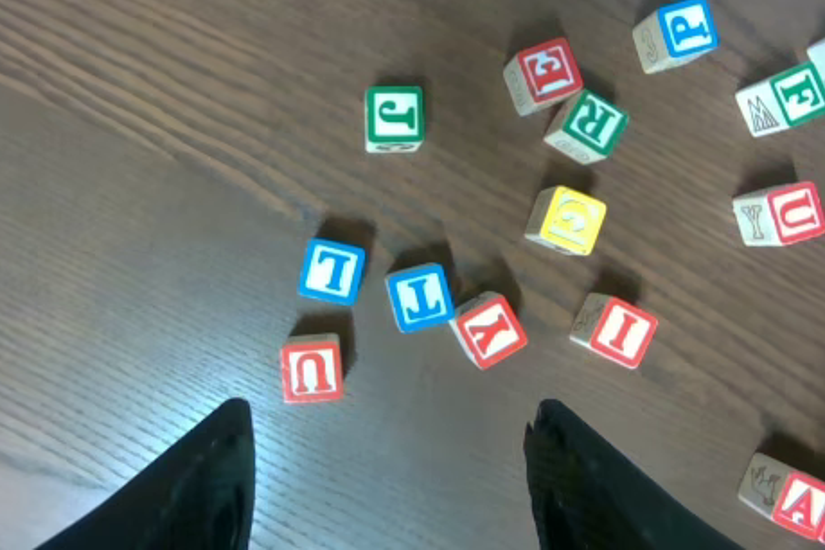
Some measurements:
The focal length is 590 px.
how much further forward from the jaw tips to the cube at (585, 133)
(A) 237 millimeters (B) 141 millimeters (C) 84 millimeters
A
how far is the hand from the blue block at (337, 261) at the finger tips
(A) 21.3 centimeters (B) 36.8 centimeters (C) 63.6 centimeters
A
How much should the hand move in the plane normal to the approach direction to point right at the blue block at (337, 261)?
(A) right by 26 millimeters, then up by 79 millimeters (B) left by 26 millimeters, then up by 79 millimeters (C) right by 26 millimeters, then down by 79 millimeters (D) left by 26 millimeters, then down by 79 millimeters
D
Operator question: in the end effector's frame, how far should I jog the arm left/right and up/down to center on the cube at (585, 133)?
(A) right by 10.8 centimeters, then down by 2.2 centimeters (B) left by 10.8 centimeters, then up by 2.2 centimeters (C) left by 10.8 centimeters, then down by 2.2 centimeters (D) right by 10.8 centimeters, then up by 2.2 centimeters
A
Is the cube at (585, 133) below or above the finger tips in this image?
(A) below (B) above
B
